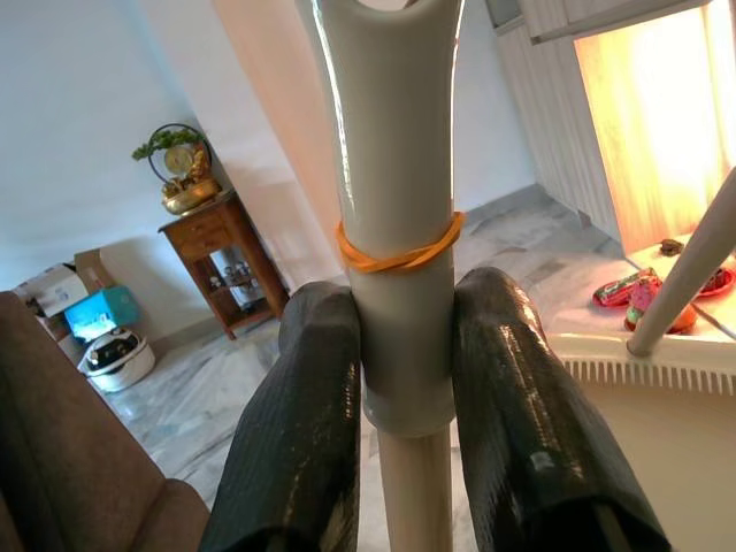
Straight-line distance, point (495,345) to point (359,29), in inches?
1.9 in.
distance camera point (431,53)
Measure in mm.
65 mm.
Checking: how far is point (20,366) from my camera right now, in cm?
72.2 cm.
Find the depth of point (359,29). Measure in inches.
2.4 in.
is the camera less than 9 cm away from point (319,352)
Yes.
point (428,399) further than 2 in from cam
Yes.
